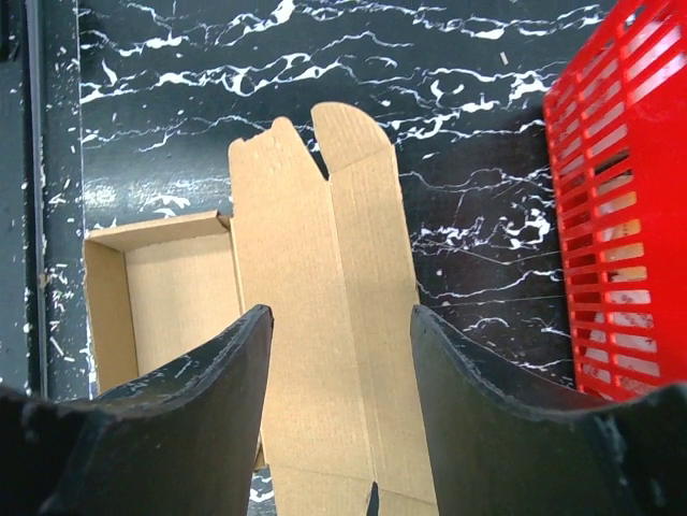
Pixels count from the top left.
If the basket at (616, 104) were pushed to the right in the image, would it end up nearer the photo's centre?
no
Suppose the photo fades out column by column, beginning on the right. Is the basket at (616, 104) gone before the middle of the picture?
yes
